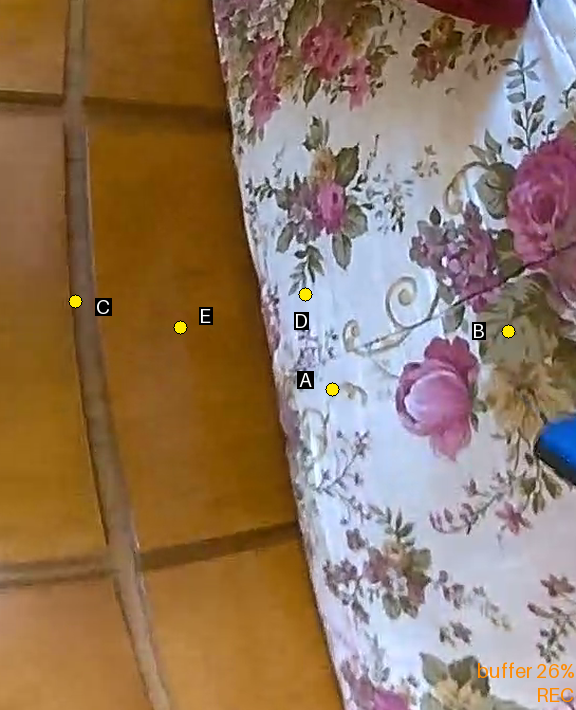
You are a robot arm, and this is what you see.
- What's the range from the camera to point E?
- 0.55 m
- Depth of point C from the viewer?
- 0.51 m
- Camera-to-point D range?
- 0.44 m
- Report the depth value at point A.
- 0.43 m
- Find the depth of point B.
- 0.29 m
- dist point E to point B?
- 0.32 m
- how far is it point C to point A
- 0.23 m
